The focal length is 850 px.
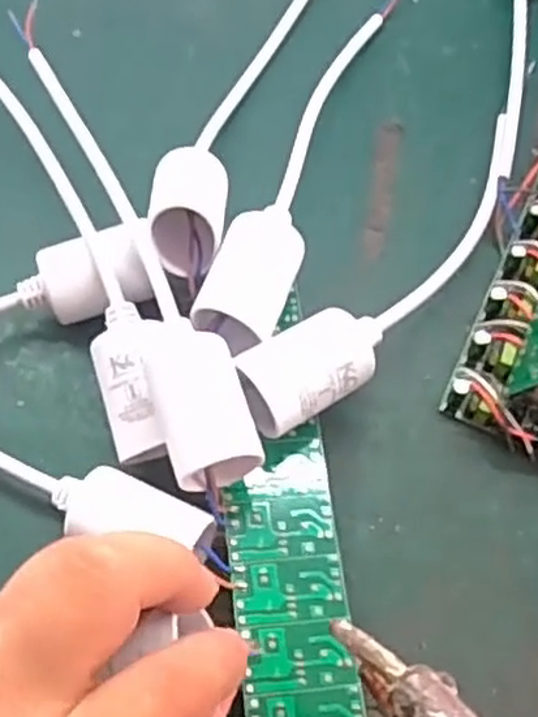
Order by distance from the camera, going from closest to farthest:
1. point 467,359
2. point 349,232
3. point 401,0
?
point 467,359
point 349,232
point 401,0

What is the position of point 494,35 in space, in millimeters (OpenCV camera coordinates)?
(100, -142, 394)

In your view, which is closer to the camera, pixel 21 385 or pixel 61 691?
pixel 61 691

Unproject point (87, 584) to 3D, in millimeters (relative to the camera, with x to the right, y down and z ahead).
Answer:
(-43, 54, 198)

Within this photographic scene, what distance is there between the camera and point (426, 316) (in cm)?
33.3

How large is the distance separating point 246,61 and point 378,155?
0.072 metres

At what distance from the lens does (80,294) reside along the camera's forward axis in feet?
0.996

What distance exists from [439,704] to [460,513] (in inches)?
4.90

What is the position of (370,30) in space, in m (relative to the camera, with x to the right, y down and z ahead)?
(0.045, -0.145, 0.395)

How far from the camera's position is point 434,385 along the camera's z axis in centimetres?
31.6

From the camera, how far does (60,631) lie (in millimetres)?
195

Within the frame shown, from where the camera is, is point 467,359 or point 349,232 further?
point 349,232

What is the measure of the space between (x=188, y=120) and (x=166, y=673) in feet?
0.774

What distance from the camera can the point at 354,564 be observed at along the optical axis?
0.923ft

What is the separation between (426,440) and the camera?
305 mm

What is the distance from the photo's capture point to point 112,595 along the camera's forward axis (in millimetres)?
199

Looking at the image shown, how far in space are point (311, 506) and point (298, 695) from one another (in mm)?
61

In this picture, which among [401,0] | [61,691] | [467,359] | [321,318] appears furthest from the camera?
[401,0]

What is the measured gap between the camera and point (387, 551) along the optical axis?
285mm

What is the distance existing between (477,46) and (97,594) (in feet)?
1.003

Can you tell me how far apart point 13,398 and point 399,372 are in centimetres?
14.3

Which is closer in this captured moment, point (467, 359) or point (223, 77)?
point (467, 359)
